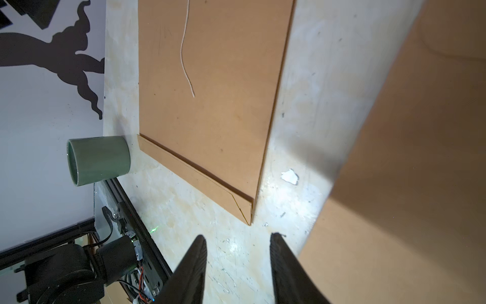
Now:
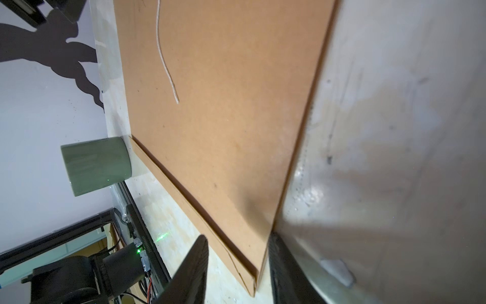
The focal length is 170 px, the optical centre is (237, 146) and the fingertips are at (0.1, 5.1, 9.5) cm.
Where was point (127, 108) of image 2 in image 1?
[138, 109]
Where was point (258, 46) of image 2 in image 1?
[251, 57]
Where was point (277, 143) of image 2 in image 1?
[264, 108]
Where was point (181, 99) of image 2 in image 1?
[196, 94]
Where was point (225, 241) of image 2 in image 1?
[229, 187]
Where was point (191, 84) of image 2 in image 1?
[206, 83]
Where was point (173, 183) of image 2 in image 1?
[183, 160]
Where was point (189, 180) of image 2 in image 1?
[199, 154]
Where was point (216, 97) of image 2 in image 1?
[225, 88]
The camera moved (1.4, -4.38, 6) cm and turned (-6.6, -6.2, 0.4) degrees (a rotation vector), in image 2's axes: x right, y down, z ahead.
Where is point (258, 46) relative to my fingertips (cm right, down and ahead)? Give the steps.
Match in image 1: (251, 57)
Lens distortion: small, but non-square pixels can throw off triangulation
Estimated depth ≈ 7.7 cm
Right of the camera ≈ 1.0 cm
Down from the camera ≈ -4.2 cm
From the fingertips = (right, down, depth) − fingertips = (1.0, -4.2, 7.7) − (0.1, 5.1, 9.5) = (0.9, -9.3, -1.8) cm
If I closed now, would that point be between the fingertips? no
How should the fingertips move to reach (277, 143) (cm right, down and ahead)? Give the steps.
Match in image 1: (264, 108)
Lens distortion: small, but non-square pixels can throw off triangulation
Estimated depth ≈ 8.1 cm
Right of the camera = (x − centre x) × depth / focal length = (277 − 237) × 8.1 / 170 = 1.9 cm
Down from the camera = (y − centre y) × depth / focal length = (143 − 146) × 8.1 / 170 = -0.1 cm
From the fingertips = (right, down, depth) − fingertips = (1.9, -0.1, 8.1) − (0.1, 5.1, 9.5) = (1.8, -5.2, -1.4) cm
If I closed now, would that point be between the fingertips? no
